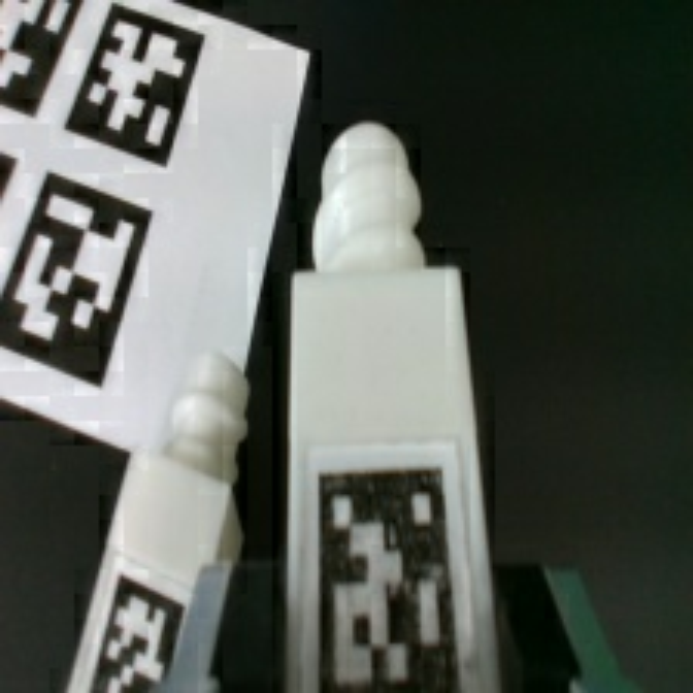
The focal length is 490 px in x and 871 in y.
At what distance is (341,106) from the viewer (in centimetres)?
23.2

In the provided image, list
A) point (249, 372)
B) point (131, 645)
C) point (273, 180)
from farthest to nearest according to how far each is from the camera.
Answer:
point (273, 180), point (249, 372), point (131, 645)

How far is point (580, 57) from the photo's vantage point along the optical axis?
254 mm

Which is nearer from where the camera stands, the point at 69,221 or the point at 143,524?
the point at 143,524

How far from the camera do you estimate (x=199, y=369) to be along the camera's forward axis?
0.166 m

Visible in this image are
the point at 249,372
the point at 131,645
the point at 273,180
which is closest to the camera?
the point at 131,645

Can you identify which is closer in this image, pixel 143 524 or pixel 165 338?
pixel 143 524

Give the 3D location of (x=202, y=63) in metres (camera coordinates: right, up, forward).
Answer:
(-0.071, 0.074, 0.233)

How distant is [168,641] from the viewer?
13.7 cm

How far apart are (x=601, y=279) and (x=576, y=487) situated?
5.9 centimetres

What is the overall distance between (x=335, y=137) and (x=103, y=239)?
10.2 cm

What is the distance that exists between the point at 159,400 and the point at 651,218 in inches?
8.67

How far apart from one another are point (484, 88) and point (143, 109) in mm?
161

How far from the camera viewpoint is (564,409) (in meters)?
0.196

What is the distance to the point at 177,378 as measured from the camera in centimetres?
18.7

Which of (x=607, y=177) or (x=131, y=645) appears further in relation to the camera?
(x=607, y=177)

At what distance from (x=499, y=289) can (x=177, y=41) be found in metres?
0.164

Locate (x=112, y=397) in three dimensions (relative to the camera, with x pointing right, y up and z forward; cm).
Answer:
(-8.9, -1.2, 18.3)

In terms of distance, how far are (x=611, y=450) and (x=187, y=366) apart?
16.7cm

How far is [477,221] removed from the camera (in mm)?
219

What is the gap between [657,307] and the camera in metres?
0.213

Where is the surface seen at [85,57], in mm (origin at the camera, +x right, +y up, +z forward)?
(-124, 74, 228)

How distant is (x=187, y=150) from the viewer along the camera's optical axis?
21.8 centimetres
